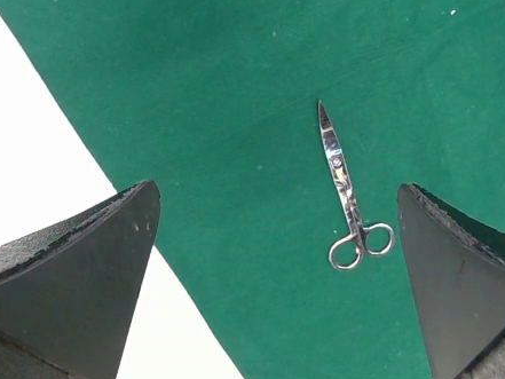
gripper advance to level with the scissors: 10.9 centimeters
end effector lateral offset to the scissors: 3.0 centimeters right
